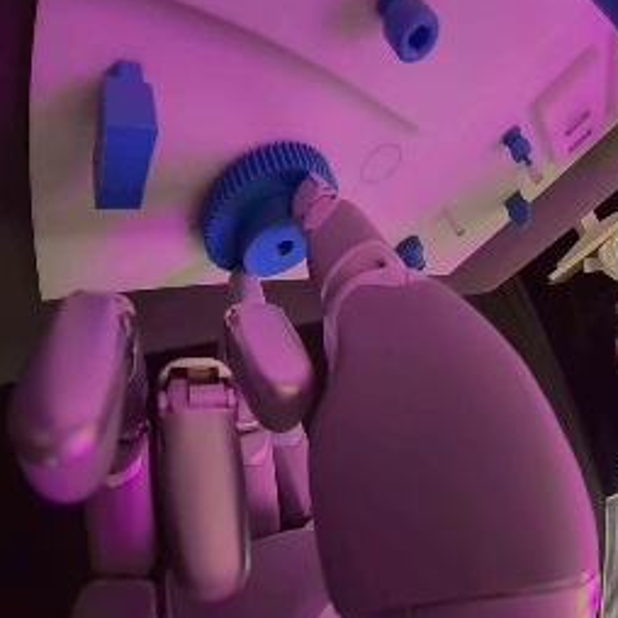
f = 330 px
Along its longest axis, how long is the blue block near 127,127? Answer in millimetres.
It comes to about 31 mm.

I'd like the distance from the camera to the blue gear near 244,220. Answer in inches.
The blue gear near 244,220 sits about 4.7 in away.

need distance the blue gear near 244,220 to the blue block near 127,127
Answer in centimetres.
About 6.4 cm apart.

